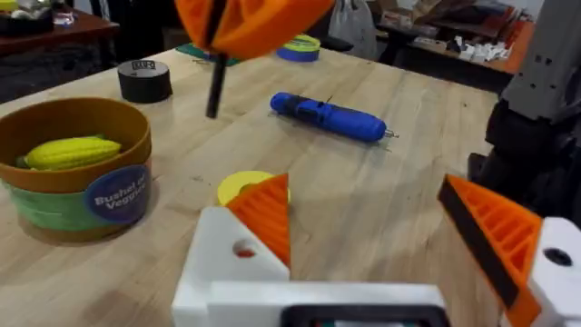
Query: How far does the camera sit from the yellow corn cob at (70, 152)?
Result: Close to 334 mm.
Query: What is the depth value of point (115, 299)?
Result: Maybe 289 mm.
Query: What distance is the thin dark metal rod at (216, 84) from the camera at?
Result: 123 mm.
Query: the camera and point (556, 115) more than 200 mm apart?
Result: Yes.
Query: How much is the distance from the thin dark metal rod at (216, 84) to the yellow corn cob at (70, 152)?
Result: About 287 mm apart.
